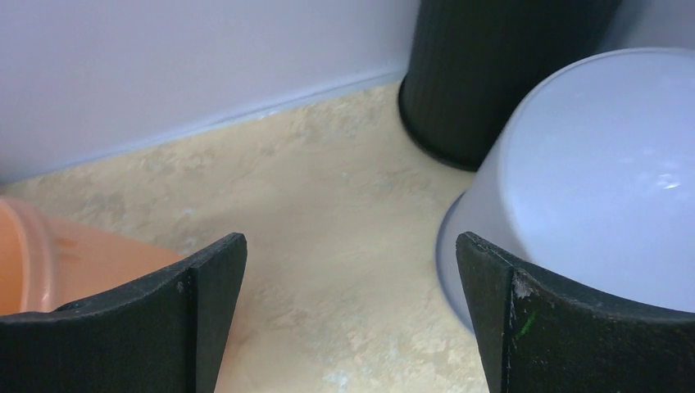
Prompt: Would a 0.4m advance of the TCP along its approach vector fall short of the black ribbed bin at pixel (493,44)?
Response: No

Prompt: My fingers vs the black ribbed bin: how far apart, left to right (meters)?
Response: right 0.136

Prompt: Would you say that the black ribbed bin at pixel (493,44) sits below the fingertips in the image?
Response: No

